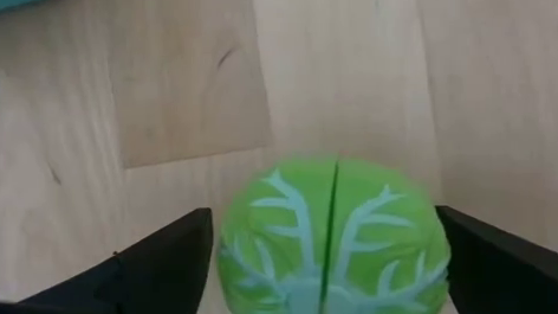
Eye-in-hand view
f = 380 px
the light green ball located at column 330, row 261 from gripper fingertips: 3cm
